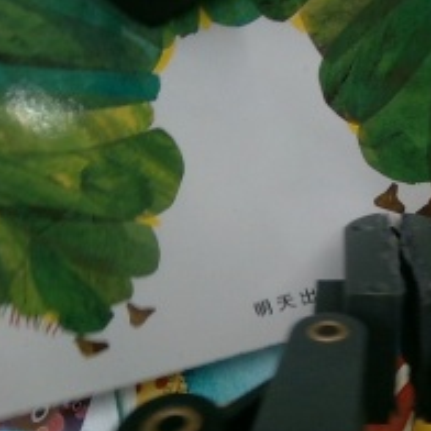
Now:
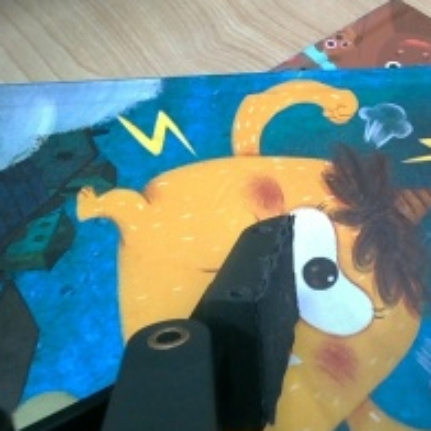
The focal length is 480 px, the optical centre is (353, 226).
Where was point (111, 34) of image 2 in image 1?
hidden
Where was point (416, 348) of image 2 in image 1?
out of view
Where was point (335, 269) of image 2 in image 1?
out of view
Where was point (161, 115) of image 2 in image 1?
hidden
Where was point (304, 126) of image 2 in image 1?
out of view
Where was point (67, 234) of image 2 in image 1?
hidden
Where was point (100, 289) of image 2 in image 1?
hidden
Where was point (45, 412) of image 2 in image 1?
hidden
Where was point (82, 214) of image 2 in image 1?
hidden
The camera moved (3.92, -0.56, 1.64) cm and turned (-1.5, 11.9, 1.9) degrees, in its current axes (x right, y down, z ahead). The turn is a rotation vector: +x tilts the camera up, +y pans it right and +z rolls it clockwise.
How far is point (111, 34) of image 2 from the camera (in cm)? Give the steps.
Match in image 1: hidden, so can't triangulate
Estimated depth ≈ 20.6 cm
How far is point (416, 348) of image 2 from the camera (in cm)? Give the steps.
Match in image 1: out of view, so can't triangulate
Estimated depth ≈ 10.4 cm
